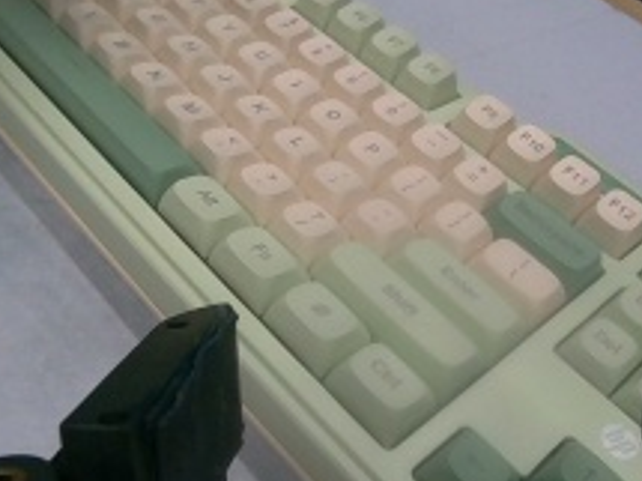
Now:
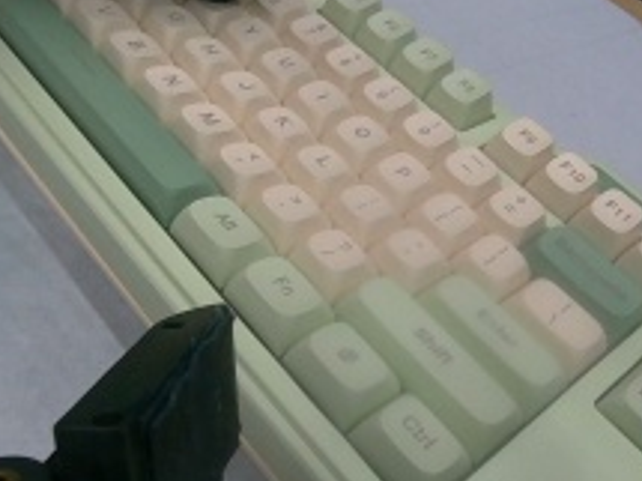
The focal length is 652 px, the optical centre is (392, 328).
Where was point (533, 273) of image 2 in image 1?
[494, 234]
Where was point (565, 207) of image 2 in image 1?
[526, 174]
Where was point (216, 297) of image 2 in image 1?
[203, 268]
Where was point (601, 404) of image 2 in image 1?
[560, 349]
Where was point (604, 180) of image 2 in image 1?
[562, 148]
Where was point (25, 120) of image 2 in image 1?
[22, 117]
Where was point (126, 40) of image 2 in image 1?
[112, 40]
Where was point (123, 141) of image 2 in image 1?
[112, 131]
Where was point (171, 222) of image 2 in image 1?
[158, 201]
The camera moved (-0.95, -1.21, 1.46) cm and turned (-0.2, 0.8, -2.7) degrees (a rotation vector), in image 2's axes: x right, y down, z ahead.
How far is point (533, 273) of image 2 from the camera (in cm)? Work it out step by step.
In image 1: (494, 234)
Lens distortion: small
Corrected for the turn = (494, 234) rotated by (0.2, -0.8, 2.7) degrees = (489, 237)
Parallax in x = 489 − 533 = -44 px
Pixels from centre = 489 − 392 = 97 px
Depth = (focal length × move right − pixels from centre × move ahead) / parallax = (652 × (-0.95) − 97 × 1.46) / (-44) = (-619.4 − 141.62) / (-44) = -761.02 / (-44) = 17.3 cm
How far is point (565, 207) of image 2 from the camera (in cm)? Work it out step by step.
In image 1: (526, 174)
Lens distortion: small
Corrected for the turn = (526, 174) rotated by (0.2, -0.8, 2.7) degrees = (524, 178)
Parallax in x = 524 − 565 = -41 px
Pixels from centre = 524 − 392 = 132 px
Depth = (focal length × move right − pixels from centre × move ahead) / parallax = (652 × (-0.95) − 132 × 1.46) / (-41) = (-619.4 − 192.72) / (-41) = -812.12 / (-41) = 19.8 cm
